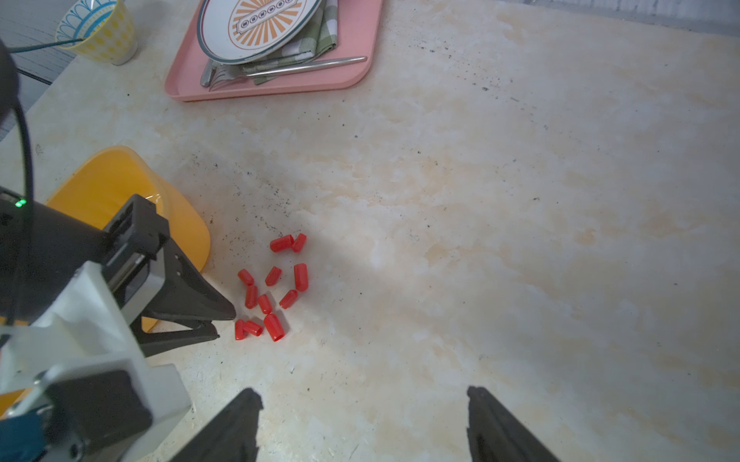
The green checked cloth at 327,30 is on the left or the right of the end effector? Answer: left
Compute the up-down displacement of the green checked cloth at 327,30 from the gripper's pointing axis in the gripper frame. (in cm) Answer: up 16.5 cm
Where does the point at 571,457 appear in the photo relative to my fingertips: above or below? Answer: below
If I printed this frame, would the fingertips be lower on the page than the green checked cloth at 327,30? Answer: yes
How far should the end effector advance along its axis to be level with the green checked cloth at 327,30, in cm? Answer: approximately 33.2 cm
